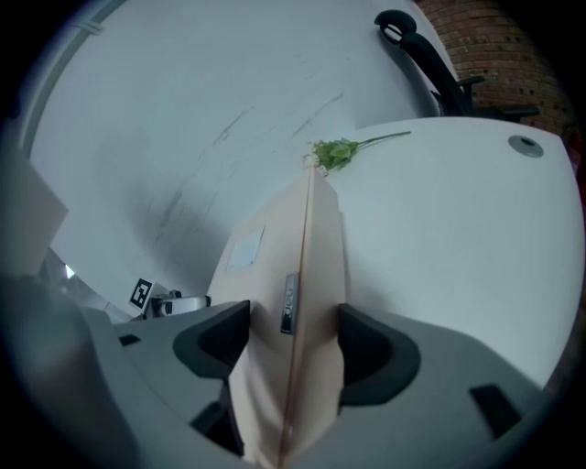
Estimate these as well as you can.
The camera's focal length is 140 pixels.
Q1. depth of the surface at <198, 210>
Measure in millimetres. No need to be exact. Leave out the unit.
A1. 385

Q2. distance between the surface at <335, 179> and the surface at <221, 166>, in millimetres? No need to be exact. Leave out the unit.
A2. 332

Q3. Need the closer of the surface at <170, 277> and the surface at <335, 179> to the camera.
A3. surface at <335, 179>

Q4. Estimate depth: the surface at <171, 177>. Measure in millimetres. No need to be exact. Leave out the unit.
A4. 317

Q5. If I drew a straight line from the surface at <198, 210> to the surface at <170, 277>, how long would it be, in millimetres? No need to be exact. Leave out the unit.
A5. 312

